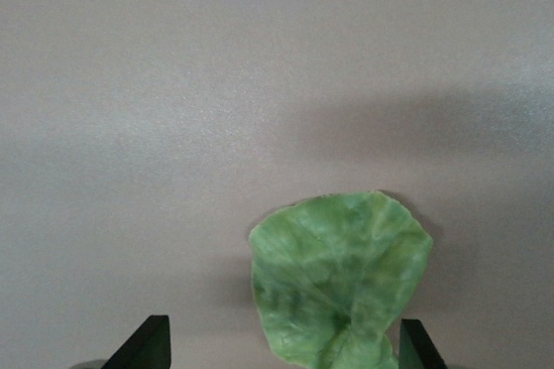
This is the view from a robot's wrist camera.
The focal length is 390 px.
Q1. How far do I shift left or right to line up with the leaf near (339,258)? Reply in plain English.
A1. Just about 1.0 inches to the right.

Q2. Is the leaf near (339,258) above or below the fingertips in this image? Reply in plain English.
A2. The leaf near (339,258) appears above the fingertips in the image.

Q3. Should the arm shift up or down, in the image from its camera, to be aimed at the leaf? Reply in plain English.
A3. I'd say up.

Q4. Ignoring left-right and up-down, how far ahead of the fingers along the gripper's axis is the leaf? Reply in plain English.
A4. 1.7 inches along the approach axis.

